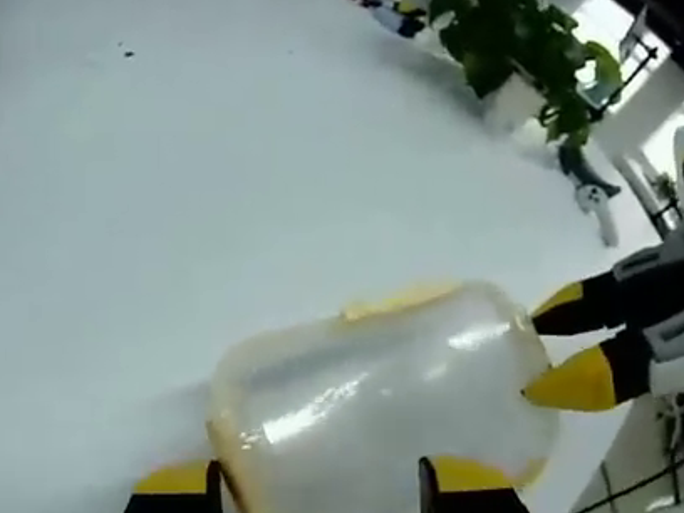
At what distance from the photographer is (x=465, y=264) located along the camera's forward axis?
12.38 inches

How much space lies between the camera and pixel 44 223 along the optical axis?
172mm

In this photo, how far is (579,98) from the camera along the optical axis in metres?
0.462

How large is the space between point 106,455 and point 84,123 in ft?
0.841

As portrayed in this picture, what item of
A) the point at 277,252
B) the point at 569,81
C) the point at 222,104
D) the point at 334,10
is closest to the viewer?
the point at 277,252

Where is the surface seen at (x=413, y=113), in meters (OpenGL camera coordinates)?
(0.097, 0.196, -0.451)

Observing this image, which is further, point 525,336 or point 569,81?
point 569,81

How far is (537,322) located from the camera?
198mm

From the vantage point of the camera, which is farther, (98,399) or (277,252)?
(277,252)

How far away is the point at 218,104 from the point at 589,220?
0.673 metres

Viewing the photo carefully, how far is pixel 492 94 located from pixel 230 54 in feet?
1.373

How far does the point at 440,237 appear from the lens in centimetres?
31.8

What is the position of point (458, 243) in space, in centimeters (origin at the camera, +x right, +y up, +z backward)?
(11.1, 1.3, -32.6)

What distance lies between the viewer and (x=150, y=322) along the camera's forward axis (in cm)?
17.4

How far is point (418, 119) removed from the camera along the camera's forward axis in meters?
0.444

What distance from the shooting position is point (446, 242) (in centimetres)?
31.9

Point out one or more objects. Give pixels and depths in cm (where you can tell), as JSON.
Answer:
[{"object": "container", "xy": [374, 440]}, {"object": "table", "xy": [82, 213], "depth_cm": 18.8}]

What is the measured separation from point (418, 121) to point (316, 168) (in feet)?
0.703
